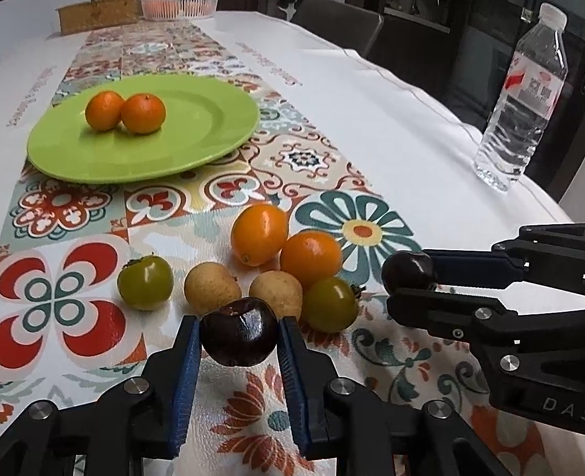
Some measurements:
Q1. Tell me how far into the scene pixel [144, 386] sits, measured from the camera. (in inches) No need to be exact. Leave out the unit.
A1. 3

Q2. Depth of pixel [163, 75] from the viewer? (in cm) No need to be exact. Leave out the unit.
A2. 33

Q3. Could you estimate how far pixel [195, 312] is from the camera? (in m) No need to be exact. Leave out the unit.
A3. 0.16

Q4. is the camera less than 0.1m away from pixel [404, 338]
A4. no

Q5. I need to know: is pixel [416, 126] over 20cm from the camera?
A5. yes

